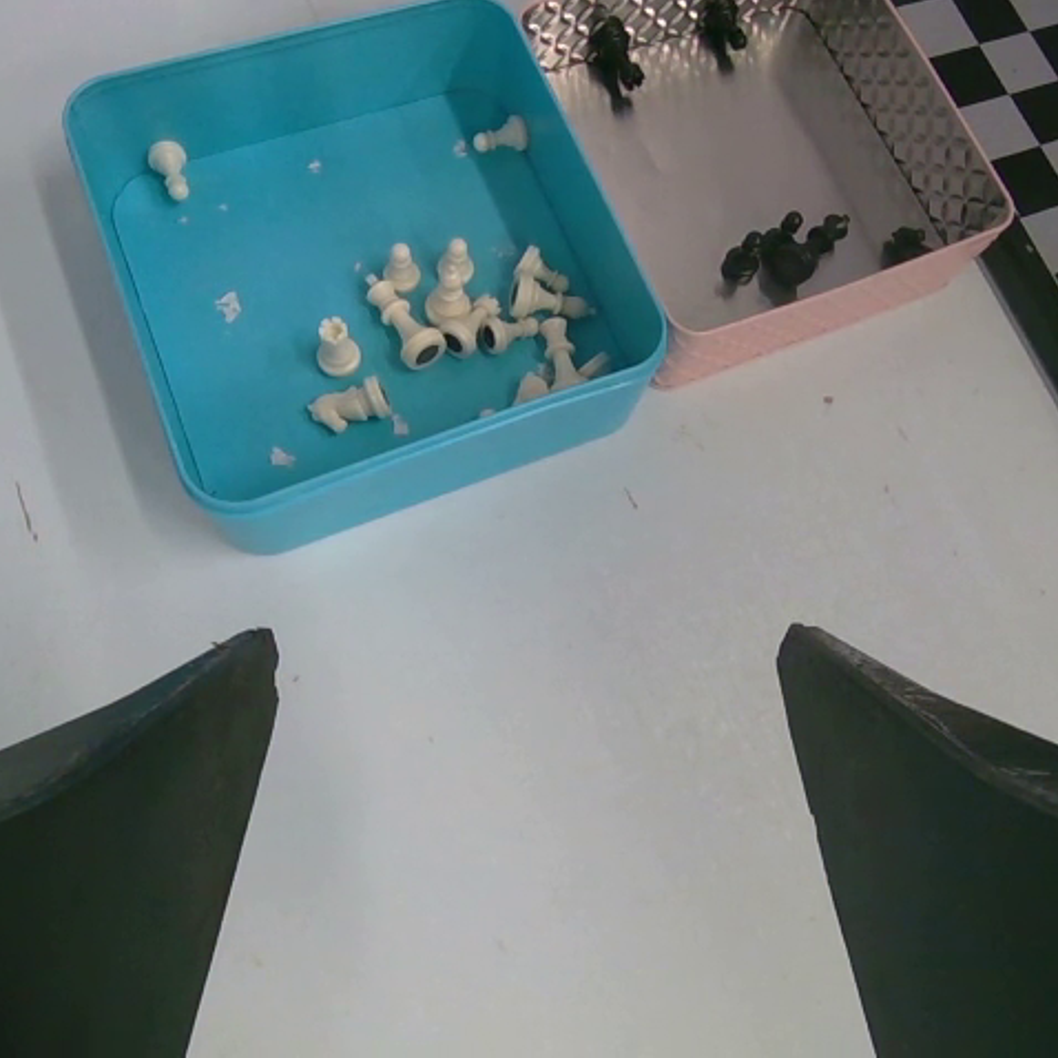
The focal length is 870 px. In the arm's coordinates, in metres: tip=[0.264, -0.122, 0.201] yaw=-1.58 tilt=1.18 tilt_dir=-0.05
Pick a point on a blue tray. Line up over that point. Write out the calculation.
Blue tray: at (326, 133)
Going straight down, the gripper lands at: (480, 722)
Error right in the picture: about -0.074 m
Error up in the picture: about 0.260 m
Picture right, in the arm's axes = (cos(yaw), sin(yaw)) = (cos(-1.58), sin(-1.58)) = (-0.009, -1.000)
Picture up, in the arm's axes = (-sin(yaw), cos(yaw)) = (1.000, -0.009)
Move = error right * picture right + error up * picture up = -0.074 * (-0.009, -1.000) + 0.260 * (1.000, -0.009) = (0.261, 0.072) m
Target = tip + move = (0.264, -0.122) + (0.261, 0.072) = (0.525, -0.050) m
Distance to move = sqrt(0.261^2 + 0.072^2) = 0.271 m
Lined up before moving (within 0.02 m)? 0.271 >= 0.02, so no
